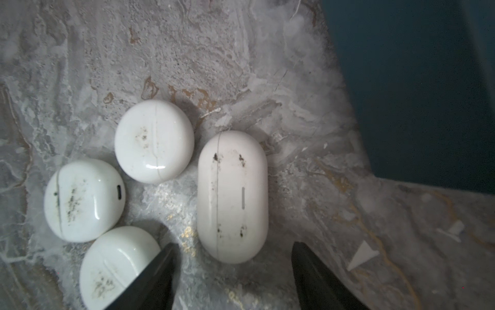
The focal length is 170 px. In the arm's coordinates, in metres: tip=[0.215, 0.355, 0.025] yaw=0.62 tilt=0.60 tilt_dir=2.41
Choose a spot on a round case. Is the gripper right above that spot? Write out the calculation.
Round case: at (118, 265)
Going straight down, the gripper lands at: (238, 251)
Error right in the picture ≈ -0.067 m
Error up in the picture ≈ -0.008 m
Picture right, in the arm's axes = (cos(yaw), sin(yaw)) = (cos(0.62), sin(0.62)) = (0.814, 0.581)
Picture up, in the arm's axes = (-sin(yaw), cos(yaw)) = (-0.581, 0.814)
Move = error right × picture right + error up × picture up = -0.067 × (0.814, 0.581) + (-0.008) × (-0.581, 0.814) = (-0.050, -0.045) m
Target = tip + move = (0.215, 0.355) + (-0.050, -0.045) = (0.165, 0.310) m
Distance to move = √((-0.050)² + (-0.045)²) = 0.067 m
Lined up (within 0.02 m)? 0.067 ≥ 0.02, so no
